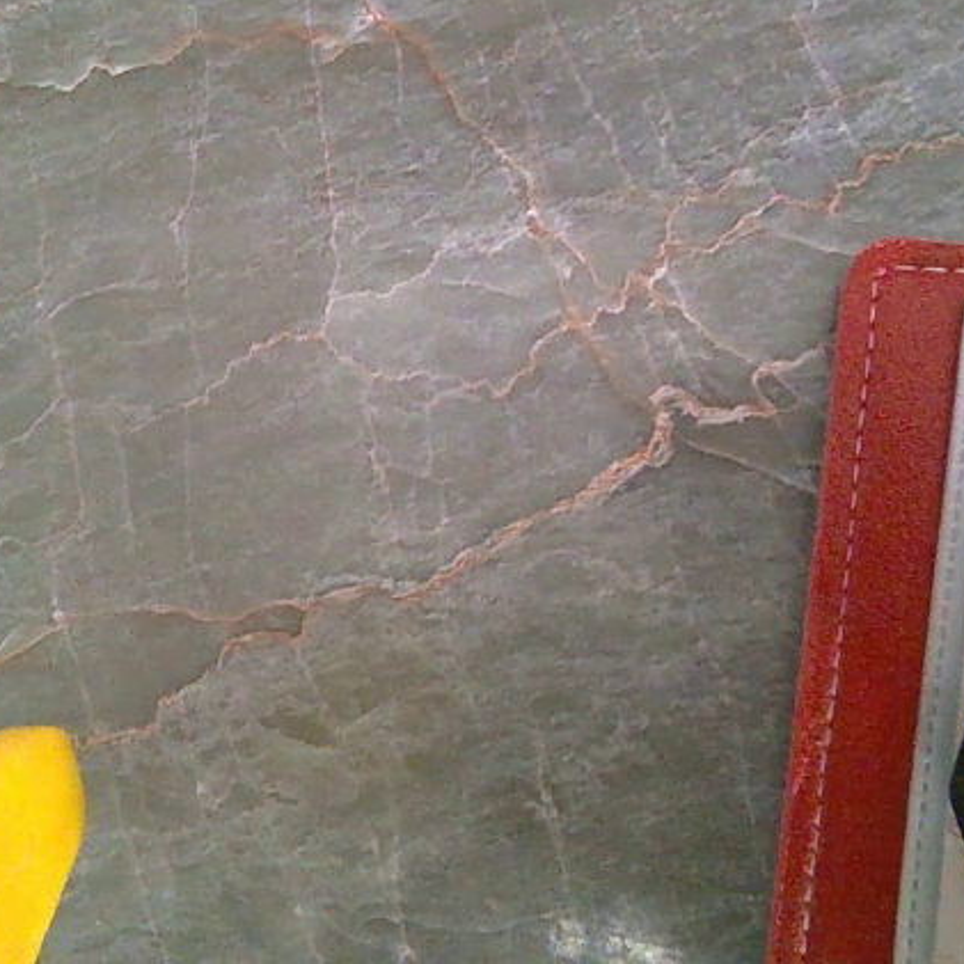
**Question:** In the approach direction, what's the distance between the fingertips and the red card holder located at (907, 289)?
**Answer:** 3.0 centimetres

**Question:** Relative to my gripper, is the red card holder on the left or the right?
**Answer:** right

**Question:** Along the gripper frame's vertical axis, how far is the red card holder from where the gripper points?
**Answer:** up: 4.0 centimetres

